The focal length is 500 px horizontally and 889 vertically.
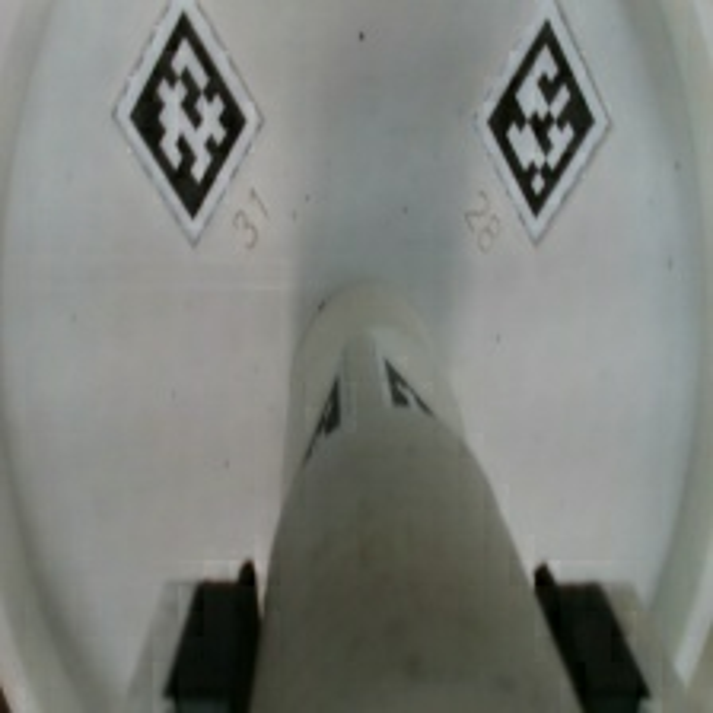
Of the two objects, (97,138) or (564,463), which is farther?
(564,463)

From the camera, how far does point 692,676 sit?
0.15 m

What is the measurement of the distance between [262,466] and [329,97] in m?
0.06

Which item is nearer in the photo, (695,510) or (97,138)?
(97,138)

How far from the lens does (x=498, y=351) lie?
0.455 ft

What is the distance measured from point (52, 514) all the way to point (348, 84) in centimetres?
10.1

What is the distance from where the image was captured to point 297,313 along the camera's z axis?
0.432 ft

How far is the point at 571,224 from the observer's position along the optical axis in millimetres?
135

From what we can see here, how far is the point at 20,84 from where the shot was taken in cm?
11.8

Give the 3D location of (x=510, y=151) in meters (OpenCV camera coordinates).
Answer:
(0.039, -0.029, 0.131)

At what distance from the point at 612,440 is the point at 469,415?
43mm

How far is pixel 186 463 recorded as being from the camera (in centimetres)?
13.5

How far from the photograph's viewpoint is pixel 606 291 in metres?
0.14

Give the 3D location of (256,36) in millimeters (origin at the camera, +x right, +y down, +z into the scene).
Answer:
(-25, -42, 121)

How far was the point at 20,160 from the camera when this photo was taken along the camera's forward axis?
12.1cm

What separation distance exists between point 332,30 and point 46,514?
4.08 inches

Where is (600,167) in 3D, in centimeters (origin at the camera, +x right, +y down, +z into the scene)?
(6.3, -2.7, 13.4)

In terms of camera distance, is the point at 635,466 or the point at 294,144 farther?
the point at 635,466

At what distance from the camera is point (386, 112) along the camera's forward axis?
0.13 metres

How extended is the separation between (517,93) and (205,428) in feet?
0.31

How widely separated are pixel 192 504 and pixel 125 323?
32mm
